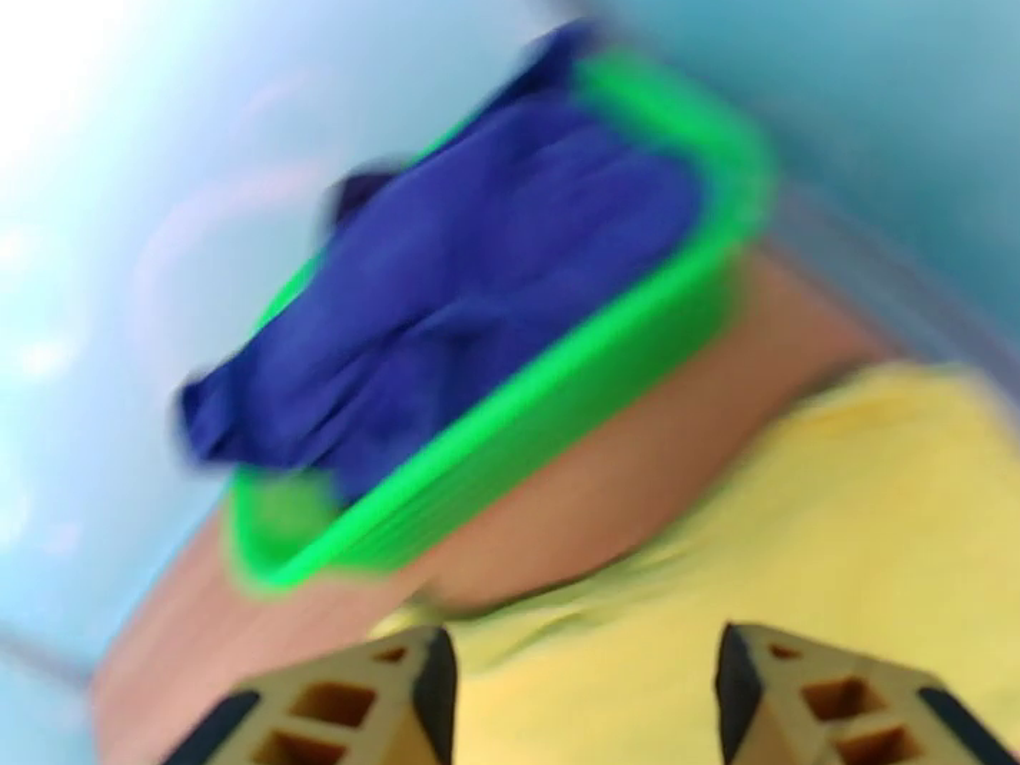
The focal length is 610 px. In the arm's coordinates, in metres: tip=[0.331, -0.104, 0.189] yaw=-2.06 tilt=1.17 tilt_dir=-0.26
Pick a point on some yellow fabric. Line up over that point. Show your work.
Yellow fabric: pixel (889, 532)
Going straight down, the gripper lands at: (794, 685)
Gap right in the picture ~ 0.051 m
Gap up in the picture ~ 0.059 m
Picture right, in the arm's axes = (cos(yaw), sin(yaw)) = (cos(-2.06), sin(-2.06)) = (-0.470, -0.883)
Picture up, in the arm's axes = (-sin(yaw), cos(yaw)) = (0.883, -0.470)
Move = gap right * picture right + gap up * picture up = 0.051 * (-0.470, -0.883) + 0.059 * (0.883, -0.470) = (0.028, -0.073) m
Target = tip + move = (0.331, -0.104) + (0.028, -0.073) = (0.359, -0.177) m
Distance to move = sqrt(0.028**2 + (-0.073)**2) = 0.078 m
Already lined up (within 0.02 m)? 0.078 >= 0.02, so no
